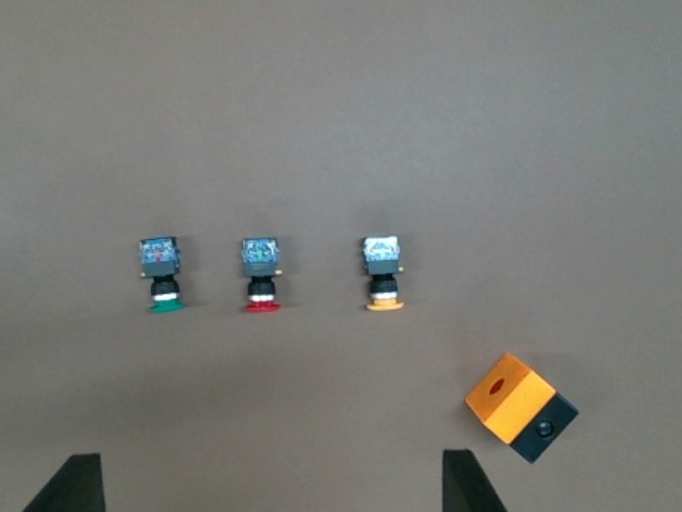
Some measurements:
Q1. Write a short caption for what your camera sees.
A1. Push-button parts and a two-tone box laid out

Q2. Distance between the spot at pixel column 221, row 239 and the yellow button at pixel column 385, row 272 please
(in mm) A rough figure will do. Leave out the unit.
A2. 180

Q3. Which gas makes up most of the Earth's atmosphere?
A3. Nitrogen

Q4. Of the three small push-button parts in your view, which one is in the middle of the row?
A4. The one with the red cap is in the middle, between the other two.

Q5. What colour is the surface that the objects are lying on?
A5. Grey

